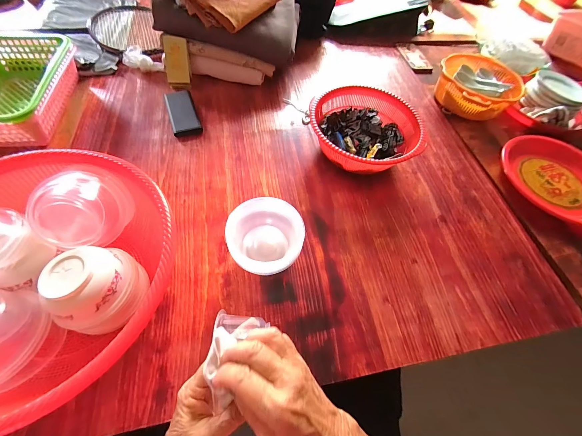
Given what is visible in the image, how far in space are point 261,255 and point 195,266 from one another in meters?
0.114

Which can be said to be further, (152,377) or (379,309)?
(379,309)

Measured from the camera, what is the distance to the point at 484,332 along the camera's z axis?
43.4cm

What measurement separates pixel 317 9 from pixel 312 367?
38.59 inches

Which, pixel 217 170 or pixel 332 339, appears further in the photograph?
pixel 217 170

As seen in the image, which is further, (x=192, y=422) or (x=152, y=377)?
(x=152, y=377)

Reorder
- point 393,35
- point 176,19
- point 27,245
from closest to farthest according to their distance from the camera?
point 27,245, point 176,19, point 393,35

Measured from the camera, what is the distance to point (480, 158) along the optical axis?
2.143ft

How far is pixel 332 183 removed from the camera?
1.855ft

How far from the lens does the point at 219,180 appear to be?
54.7cm

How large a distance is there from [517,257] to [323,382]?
439 mm

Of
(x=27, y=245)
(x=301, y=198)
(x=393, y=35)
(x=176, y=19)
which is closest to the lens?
(x=27, y=245)

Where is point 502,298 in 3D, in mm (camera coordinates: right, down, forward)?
(376, 143, 469)

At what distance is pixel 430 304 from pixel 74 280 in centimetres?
52.4

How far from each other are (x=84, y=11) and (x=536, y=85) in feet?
4.379

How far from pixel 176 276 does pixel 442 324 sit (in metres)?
0.446

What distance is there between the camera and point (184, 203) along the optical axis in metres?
0.510

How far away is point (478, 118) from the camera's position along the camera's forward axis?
701mm

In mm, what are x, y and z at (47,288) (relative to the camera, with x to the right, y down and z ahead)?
(-297, 86, 323)

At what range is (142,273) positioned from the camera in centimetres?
39.6

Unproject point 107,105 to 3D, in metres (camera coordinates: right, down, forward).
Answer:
(-0.440, -0.270, 0.633)

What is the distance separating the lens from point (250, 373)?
0.762 ft

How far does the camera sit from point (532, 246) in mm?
521
